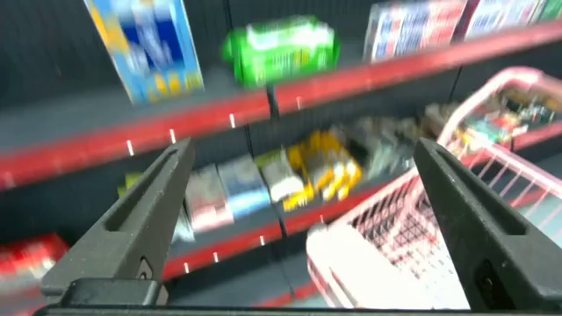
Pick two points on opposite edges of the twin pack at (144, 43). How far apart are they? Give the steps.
Physical span ≈ 13.4 cm
Edge pixels: (110, 53), (189, 32)
Span in the image = sqrt((189 - 110)^2 + (53 - 32)^2) = 82 px
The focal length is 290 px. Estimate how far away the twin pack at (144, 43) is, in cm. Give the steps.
Depth = focal length * physical span / span in the image = 290 * 13.4 / 82 = 47.4 cm
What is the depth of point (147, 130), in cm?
49.7
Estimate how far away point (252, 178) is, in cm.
86.9
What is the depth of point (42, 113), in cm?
55.9
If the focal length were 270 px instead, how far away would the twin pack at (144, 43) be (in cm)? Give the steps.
Depth = focal length * physical span / span in the image = 270 * 13.4 / 82 = 44.1 cm
